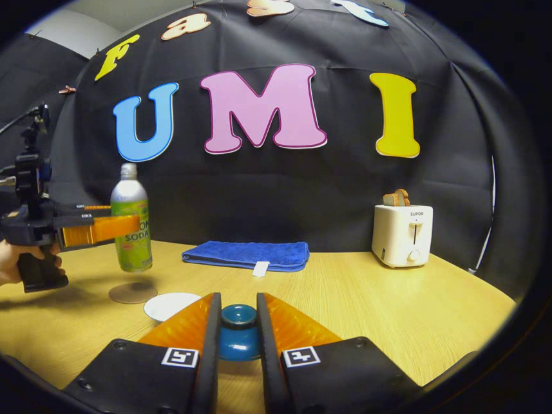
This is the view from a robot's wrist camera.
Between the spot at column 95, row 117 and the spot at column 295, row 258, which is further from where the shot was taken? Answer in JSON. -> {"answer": "spot at column 95, row 117"}
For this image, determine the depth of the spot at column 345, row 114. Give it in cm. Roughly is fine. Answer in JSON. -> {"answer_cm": 49}
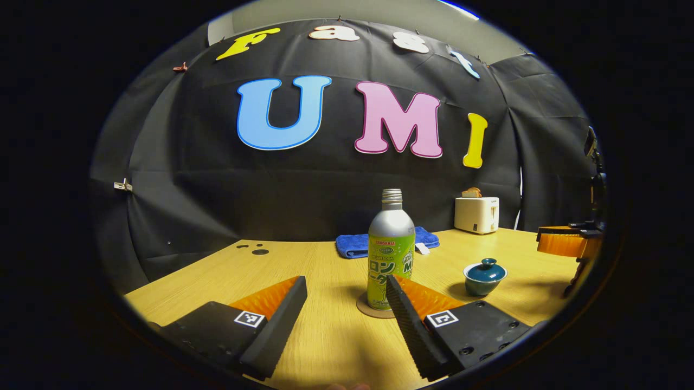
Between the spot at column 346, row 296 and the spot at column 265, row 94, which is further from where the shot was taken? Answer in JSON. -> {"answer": "spot at column 265, row 94"}
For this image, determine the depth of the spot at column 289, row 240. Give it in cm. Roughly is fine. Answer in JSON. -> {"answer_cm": 52}
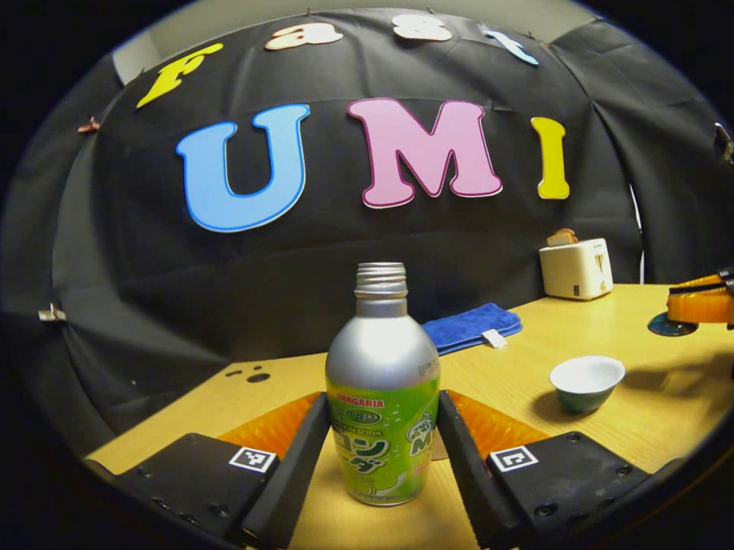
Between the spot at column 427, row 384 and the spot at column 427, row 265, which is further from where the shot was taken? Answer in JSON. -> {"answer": "spot at column 427, row 265"}
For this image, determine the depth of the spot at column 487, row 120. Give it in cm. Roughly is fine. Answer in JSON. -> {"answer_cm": 53}
